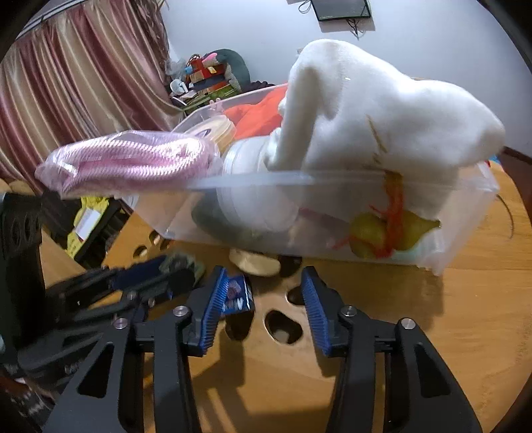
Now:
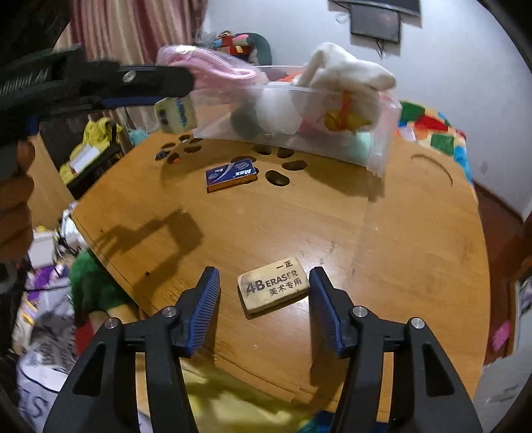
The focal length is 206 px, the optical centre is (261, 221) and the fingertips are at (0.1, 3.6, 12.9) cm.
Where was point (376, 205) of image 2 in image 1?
[433, 335]
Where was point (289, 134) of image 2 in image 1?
[284, 230]
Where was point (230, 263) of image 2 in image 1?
out of view
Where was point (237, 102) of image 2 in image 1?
[194, 192]
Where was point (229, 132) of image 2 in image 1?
[199, 233]
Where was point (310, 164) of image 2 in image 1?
[329, 279]
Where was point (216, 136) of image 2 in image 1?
[186, 237]
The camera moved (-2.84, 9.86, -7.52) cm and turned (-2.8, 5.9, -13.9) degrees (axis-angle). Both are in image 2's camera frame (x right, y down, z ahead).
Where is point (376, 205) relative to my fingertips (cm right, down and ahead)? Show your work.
Same point in image 1: (433, 335)
Lens distortion: too large to triangulate
Depth ≈ 16.1 cm
Right of the camera ≈ 10.1 cm
Down from the camera ≈ -1.4 cm
From the fingertips = (right, down, depth) - fingertips = (10.1, -1.4, 16.1) - (0.1, 3.6, 12.9) = (10.0, -5.0, 3.2) cm
If I closed now, would that point be between the fingertips? no
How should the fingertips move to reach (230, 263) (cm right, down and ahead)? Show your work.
Same point in image 1: out of view, so can't triangulate
Depth ≈ 13.9 cm
Right of the camera = (x - centre x) * depth / focal length = (230 - 261) * 13.9 / 206 = -2.1 cm
Down from the camera = (y - centre y) * depth / focal length = (263 - 221) * 13.9 / 206 = 2.8 cm
From the fingertips = (right, down, depth) - fingertips = (-2.1, 2.8, 13.9) - (0.1, 3.6, 12.9) = (-2.2, -0.8, 1.0) cm
If I closed now, would that point be between the fingertips? maybe
